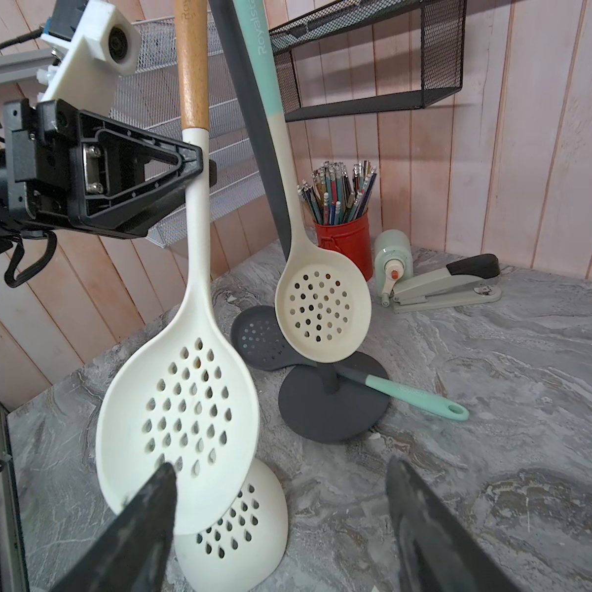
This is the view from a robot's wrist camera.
<question>how far ahead along the gripper direction is the pale slotted spoon @ column 181, row 403
Use cm. Roughly is fine. Digits only.</question>
<answer>8</answer>
<question>How far to the left or right of where the gripper is pointing is the pale slotted spoon @ column 181, row 403? Use cm. Roughly is fine. Digits only. Use signs: + is right.</question>
<answer>-6</answer>
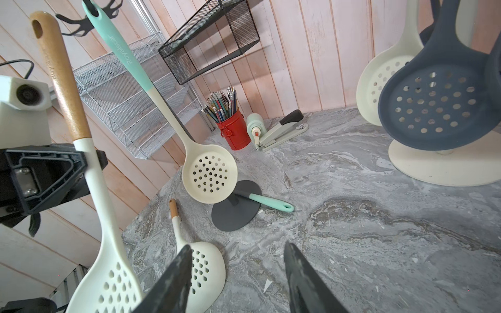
<question>how far ahead along the gripper direction is the mint-handled skimmer @ column 209, row 175
Use cm. Roughly is fine. Digits only.</question>
<answer>22</answer>
<question>How far to the left or right of where the gripper is pointing is the mint-handled skimmer @ column 209, row 175? Use cm. Roughly is fine. Digits only. Positive means right.</question>
<answer>-6</answer>
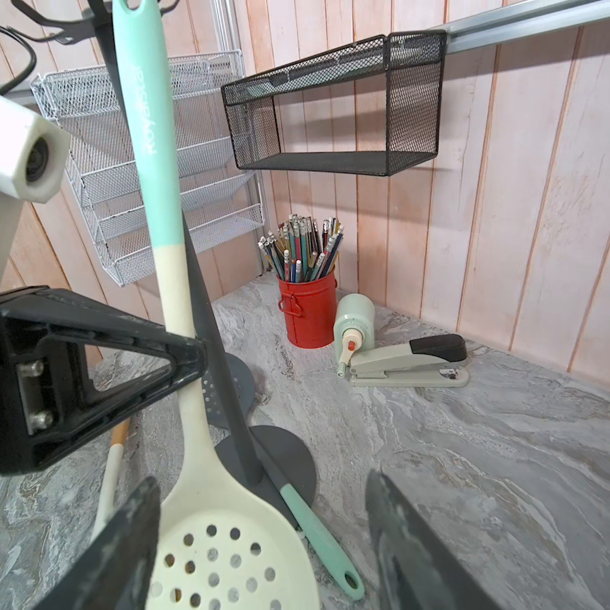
<question>how far ahead along the gripper direction is the stapler @ column 424, row 363
Use cm. Roughly is fine. Digits only.</question>
<answer>30</answer>
<question>How far to the left or right of where the gripper is pointing is the handle @ column 333, row 555? Use cm. Roughly is fine. Digits only. Count right as positive.</question>
<answer>6</answer>
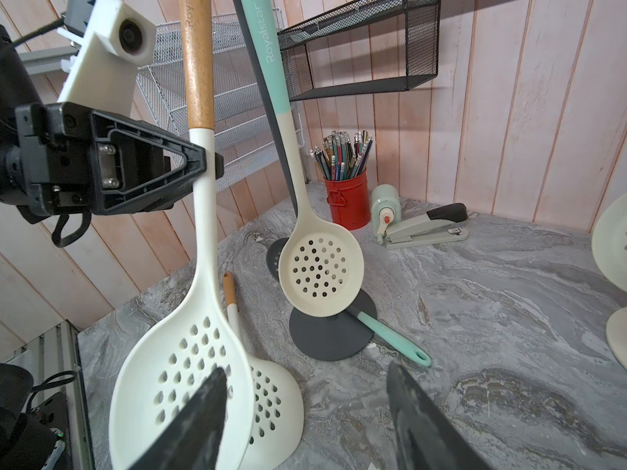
<question>how far ahead along the gripper direction is the mint-handled skimmer @ column 321, row 263
Use cm. Roughly is fine. Digits only.</question>
<answer>21</answer>
<question>How far to the left or right of where the gripper is pointing is the mint-handled skimmer @ column 321, row 263? Use cm. Roughly is fine. Digits only. Use signs: + is right.</question>
<answer>1</answer>
